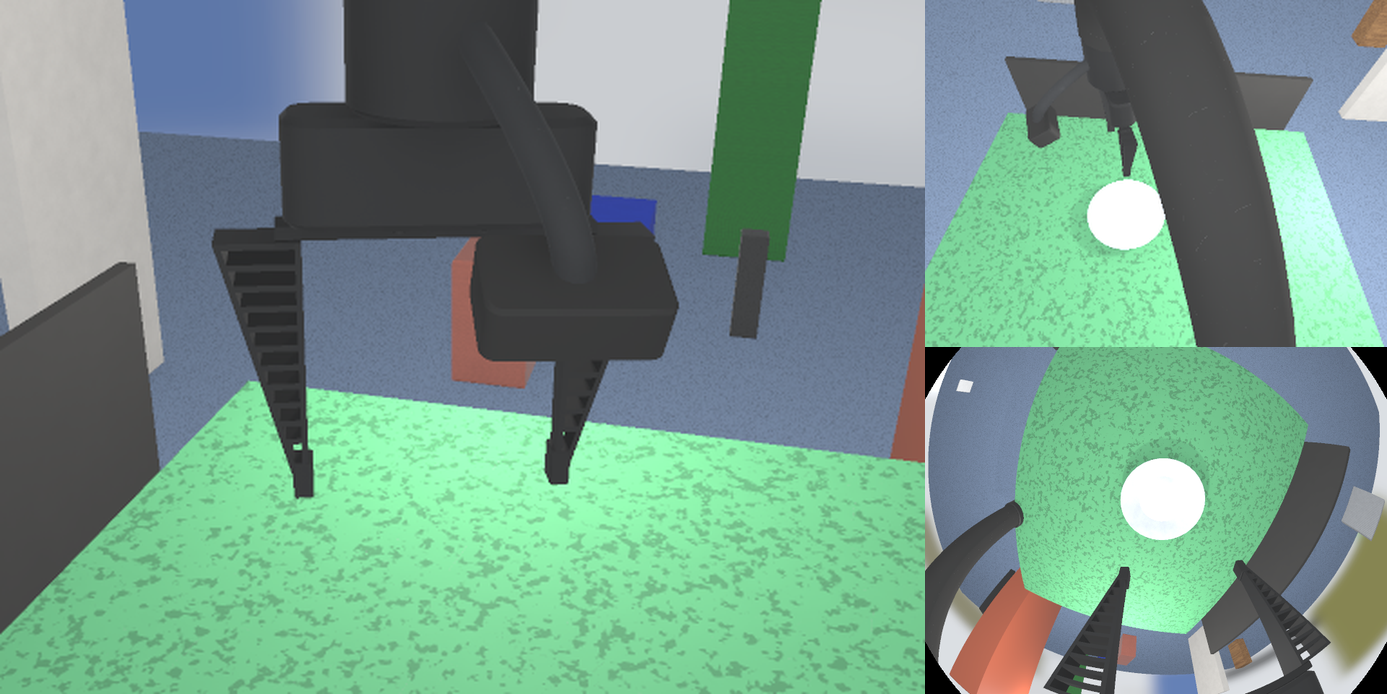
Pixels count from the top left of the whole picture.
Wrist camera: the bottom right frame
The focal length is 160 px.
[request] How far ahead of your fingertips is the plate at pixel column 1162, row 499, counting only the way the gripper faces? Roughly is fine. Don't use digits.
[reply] Twenty-eight centimetres.
